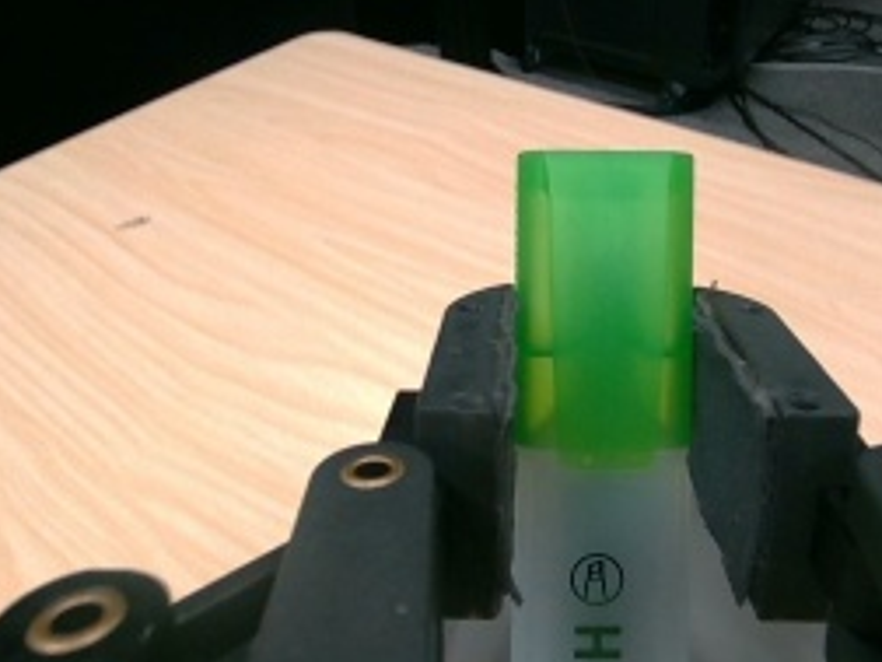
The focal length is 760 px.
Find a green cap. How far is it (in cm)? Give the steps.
Pixel: (603, 201)
Edge pixels: (603, 152), (603, 464)
Span in the image = 464 − 152 = 312 px
Physical span ≈ 3.7 cm
Depth = focal length × physical span / span in the image = 760 × 3.7 / 312 = 9.0 cm
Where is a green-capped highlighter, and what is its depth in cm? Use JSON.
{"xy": [603, 425], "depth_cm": 9.2}
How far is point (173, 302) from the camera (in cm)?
32.0
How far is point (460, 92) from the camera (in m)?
0.459
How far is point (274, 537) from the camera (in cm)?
23.2
